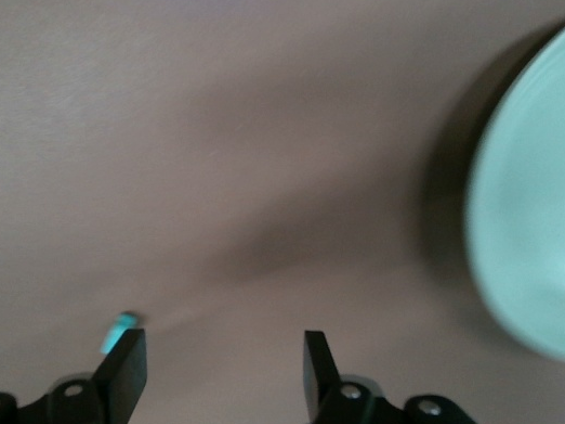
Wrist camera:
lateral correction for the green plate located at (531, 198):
right
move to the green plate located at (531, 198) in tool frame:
159 mm to the right / 52 mm up / 62 mm forward
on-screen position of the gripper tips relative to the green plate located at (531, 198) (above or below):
below
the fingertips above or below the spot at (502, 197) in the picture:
below
